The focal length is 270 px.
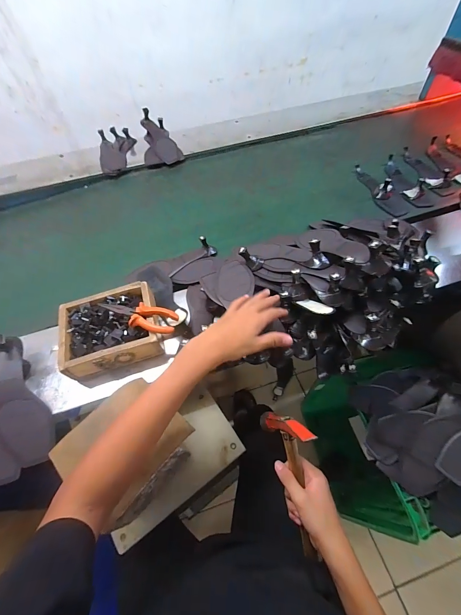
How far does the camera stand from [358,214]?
2.523 ft

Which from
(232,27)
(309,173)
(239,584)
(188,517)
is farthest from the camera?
(232,27)

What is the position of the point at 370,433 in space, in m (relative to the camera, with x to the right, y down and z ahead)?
(0.328, 0.295, 0.633)

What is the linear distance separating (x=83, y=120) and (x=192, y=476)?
6.218 ft

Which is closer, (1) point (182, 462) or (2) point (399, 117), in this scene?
(1) point (182, 462)

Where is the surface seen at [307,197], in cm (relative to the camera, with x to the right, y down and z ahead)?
(23.9, -34.2, 84.2)

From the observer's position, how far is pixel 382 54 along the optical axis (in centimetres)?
171.3

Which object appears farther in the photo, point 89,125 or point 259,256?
point 89,125

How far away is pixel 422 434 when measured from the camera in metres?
0.579

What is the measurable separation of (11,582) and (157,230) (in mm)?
711

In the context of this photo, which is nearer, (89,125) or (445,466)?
(445,466)

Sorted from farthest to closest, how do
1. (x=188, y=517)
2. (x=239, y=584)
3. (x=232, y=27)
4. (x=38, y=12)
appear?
(x=232, y=27) > (x=38, y=12) > (x=188, y=517) > (x=239, y=584)

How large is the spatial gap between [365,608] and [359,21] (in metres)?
2.479

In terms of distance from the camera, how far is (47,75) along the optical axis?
4.559 ft

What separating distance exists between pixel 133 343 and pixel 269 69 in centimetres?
192.0

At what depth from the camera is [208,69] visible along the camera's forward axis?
155.2cm

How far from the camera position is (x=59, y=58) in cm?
135.6

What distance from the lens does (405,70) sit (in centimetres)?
176.2

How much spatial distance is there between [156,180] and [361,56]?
176.8 centimetres

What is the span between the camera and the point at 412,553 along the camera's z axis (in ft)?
3.165

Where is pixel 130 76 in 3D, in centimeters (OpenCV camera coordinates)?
(-53.1, -121.9, 142.7)

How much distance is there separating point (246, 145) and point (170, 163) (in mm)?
290

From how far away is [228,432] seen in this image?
1.878 ft
